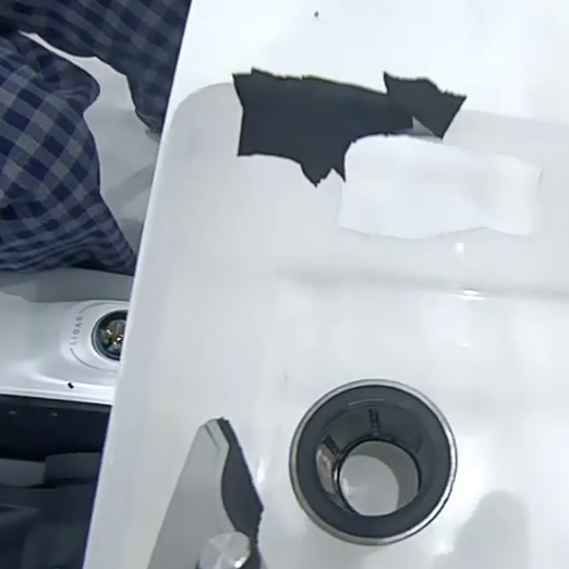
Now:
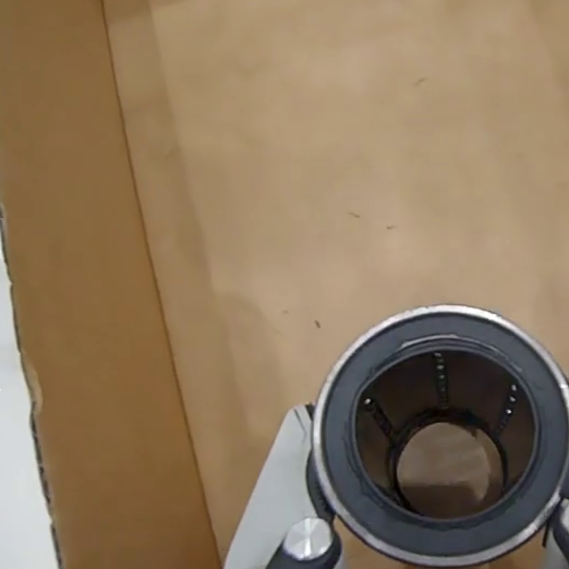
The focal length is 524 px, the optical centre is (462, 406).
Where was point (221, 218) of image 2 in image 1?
out of view
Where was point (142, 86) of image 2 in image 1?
out of view
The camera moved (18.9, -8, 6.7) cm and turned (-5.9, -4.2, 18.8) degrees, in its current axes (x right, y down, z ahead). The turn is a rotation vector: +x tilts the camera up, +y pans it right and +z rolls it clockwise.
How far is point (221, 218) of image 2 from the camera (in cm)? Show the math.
Match in image 1: out of view, so can't triangulate
Depth ≈ 18.1 cm
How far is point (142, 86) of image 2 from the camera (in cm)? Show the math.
Match in image 1: out of view, so can't triangulate
Depth ≈ 18.9 cm
